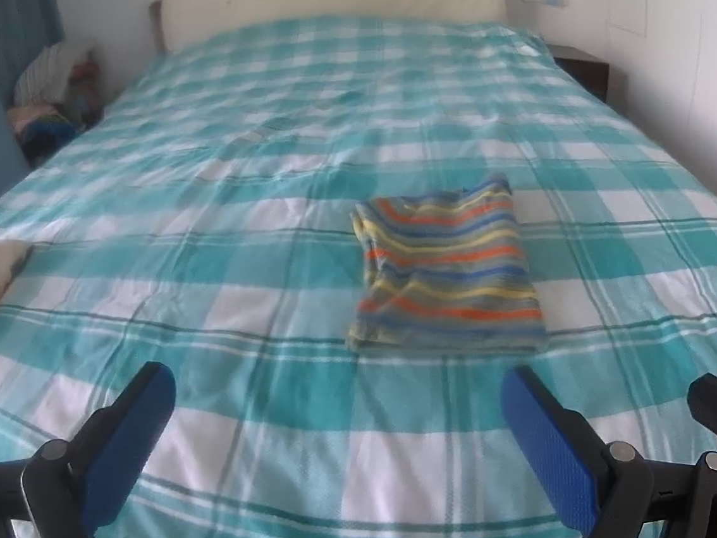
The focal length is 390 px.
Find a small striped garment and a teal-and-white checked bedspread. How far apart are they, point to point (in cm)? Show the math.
Small striped garment: pixel (447, 280), depth: about 37.8 cm
Teal-and-white checked bedspread: pixel (307, 468), depth: about 26.3 cm
Offset in the image plane: about 19.0 cm
Depth offset = 37.8 - 26.3 = 11.5 cm
Total distance = sqrt(offset in the image plane^2 + depth offset^2) = sqrt(19.0^2 + 11.5^2) = 22.2 cm
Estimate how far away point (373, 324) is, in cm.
33.6
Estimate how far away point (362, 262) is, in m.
0.438
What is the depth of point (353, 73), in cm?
119.3
